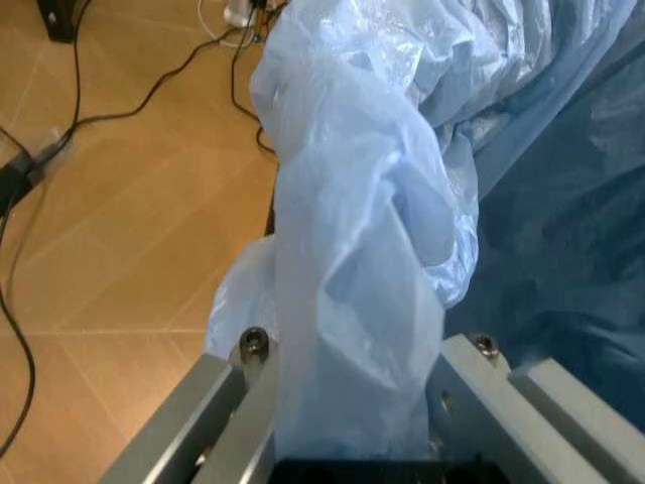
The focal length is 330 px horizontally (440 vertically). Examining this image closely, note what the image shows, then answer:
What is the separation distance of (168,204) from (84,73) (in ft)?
1.34

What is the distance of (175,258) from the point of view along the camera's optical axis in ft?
2.46

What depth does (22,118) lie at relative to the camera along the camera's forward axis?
2.601ft

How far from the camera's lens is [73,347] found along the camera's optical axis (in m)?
0.63

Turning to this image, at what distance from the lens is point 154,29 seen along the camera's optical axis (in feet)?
3.37

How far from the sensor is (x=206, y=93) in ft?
3.20

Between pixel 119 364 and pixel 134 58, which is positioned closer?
pixel 119 364

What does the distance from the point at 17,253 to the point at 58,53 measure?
482 millimetres

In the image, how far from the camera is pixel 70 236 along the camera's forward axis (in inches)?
27.93

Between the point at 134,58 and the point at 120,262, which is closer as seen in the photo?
the point at 120,262

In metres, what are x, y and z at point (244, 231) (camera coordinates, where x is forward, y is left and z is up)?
(0.825, 0.194, 0.027)

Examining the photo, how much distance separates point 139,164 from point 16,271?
0.30 meters

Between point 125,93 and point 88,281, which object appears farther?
point 125,93

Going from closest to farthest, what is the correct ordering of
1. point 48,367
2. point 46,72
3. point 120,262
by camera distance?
point 48,367 → point 120,262 → point 46,72

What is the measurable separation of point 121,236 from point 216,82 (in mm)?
469

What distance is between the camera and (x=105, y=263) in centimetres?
70.5

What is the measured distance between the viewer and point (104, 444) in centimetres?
58.0

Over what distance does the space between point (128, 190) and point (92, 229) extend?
105 mm

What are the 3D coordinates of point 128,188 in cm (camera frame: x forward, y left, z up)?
(79.0, 46.9, 10.5)

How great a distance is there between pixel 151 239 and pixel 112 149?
22.9 centimetres

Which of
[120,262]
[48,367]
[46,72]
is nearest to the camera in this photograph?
[48,367]

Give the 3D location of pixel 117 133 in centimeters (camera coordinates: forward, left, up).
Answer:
(84.2, 53.0, 21.9)

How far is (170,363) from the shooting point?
2.175 feet
